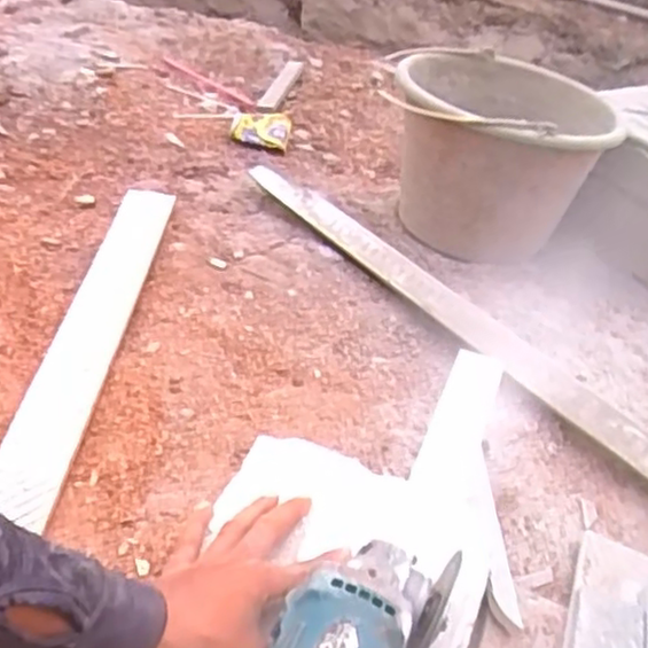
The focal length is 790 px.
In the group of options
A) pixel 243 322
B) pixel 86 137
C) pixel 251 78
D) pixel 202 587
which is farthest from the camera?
pixel 251 78

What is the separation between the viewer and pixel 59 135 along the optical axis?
1225mm

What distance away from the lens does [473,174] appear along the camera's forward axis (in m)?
0.902

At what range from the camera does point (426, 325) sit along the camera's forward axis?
0.875 m

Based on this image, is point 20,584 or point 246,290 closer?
point 20,584

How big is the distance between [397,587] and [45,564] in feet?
0.621

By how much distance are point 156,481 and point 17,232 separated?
18.65 inches

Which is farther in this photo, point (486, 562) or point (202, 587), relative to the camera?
point (486, 562)

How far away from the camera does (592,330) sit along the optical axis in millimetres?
908

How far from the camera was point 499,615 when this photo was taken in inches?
22.18

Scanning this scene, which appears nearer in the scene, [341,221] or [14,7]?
[341,221]

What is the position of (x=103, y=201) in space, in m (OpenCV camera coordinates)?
(-0.294, -0.164, 1.065)

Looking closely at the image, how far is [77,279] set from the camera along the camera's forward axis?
0.895m

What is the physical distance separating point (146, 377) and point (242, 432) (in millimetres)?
117

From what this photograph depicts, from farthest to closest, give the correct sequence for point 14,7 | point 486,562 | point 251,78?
point 14,7, point 251,78, point 486,562

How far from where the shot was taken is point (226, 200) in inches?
42.29

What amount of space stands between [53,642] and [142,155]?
3.001 ft

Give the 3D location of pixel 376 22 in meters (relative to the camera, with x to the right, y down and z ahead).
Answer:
(0.151, -0.858, 2.240)

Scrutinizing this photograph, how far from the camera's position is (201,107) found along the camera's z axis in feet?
4.443

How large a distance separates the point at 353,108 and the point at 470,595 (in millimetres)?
1023

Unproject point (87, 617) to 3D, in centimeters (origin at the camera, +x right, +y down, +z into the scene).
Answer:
(-11.2, 13.9, 37.5)

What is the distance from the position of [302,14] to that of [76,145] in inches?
48.25

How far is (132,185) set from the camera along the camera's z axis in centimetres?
110.3
